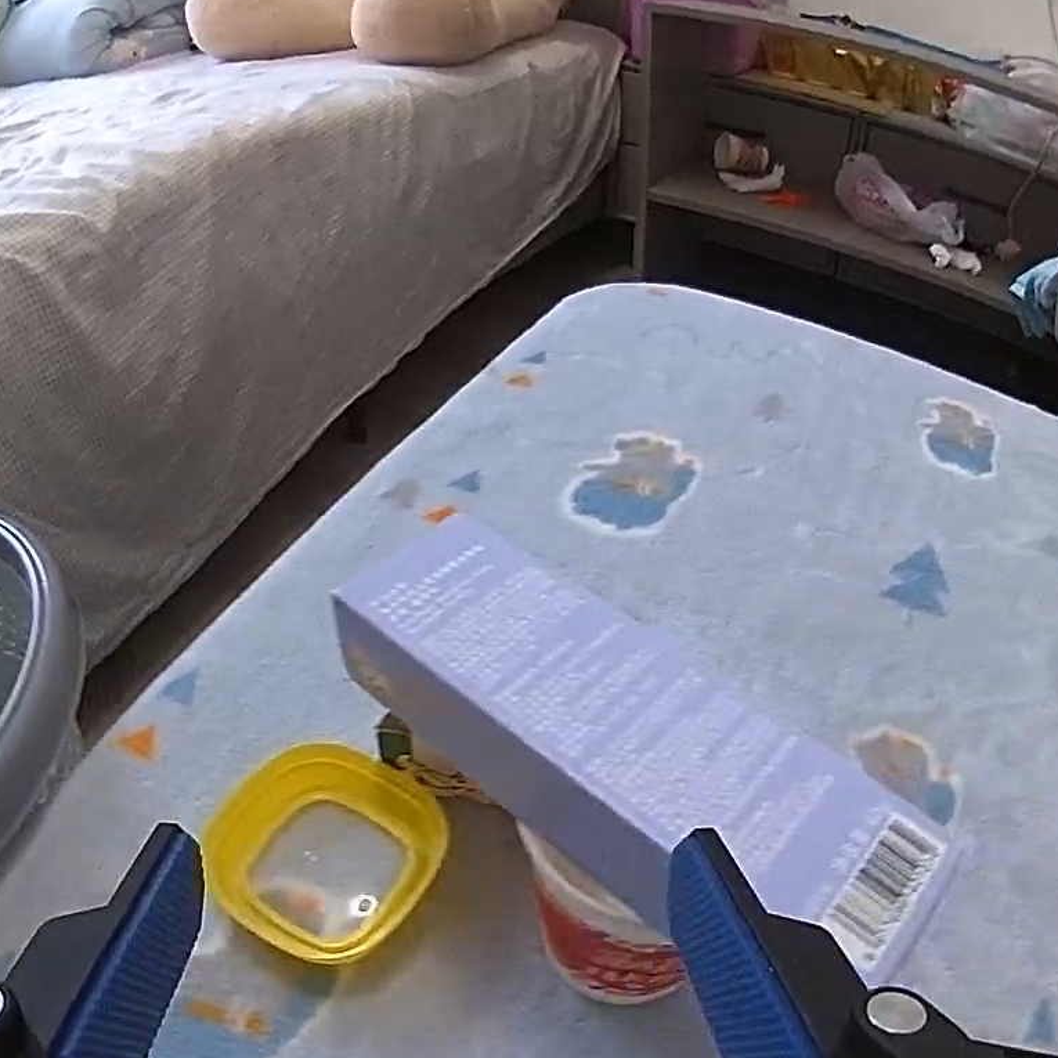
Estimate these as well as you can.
Reading the photo left to right like a line of English text, do you come to the yellow lid before or after the photo's centre?
1: before
2: after
Answer:
1
If you push the yellow lid toward the centre of the photo, on which side of it are you, right or left?
1: right
2: left
Answer:
2
